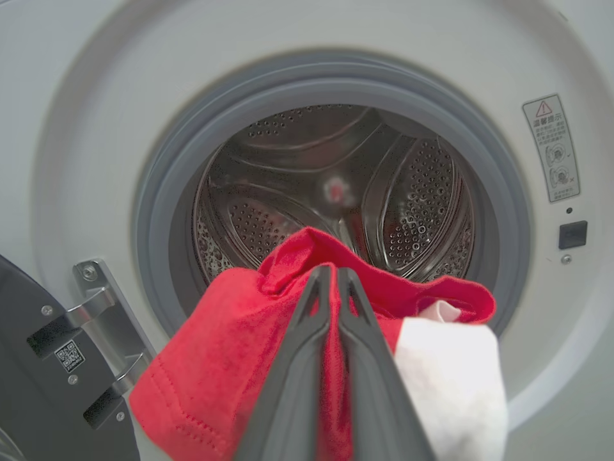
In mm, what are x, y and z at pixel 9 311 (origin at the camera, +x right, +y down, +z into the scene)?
(-185, 50, 203)

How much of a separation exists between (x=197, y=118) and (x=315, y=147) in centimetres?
33.0

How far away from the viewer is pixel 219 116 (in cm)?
22.4

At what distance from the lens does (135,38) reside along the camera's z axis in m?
0.209

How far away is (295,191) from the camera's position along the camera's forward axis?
58.0 centimetres

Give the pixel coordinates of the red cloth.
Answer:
(218, 358)

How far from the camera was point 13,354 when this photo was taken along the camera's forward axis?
0.648ft

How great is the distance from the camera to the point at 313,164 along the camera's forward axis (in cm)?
54.9

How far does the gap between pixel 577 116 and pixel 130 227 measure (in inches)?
13.11

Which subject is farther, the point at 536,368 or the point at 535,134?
the point at 536,368

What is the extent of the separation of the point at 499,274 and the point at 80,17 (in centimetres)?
33.3

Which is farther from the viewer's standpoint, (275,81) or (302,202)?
(302,202)

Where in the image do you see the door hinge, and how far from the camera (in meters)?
(96, 314), 0.256 meters

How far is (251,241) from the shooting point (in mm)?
633

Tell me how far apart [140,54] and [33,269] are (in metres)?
0.183

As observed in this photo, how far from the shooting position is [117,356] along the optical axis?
0.887 ft

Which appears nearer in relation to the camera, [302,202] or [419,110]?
[419,110]

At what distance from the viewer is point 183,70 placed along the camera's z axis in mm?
216

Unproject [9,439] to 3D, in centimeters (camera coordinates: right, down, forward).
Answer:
(-17.0, 11.9, 17.8)
